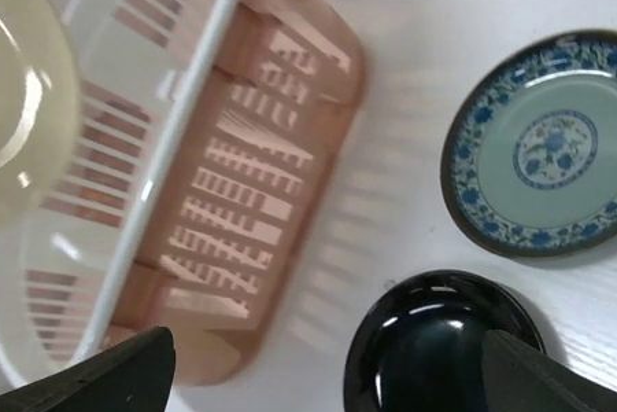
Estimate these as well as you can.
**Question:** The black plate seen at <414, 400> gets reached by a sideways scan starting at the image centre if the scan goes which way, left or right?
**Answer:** right

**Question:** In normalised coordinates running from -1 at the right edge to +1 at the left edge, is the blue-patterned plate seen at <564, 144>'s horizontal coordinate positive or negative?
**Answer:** negative

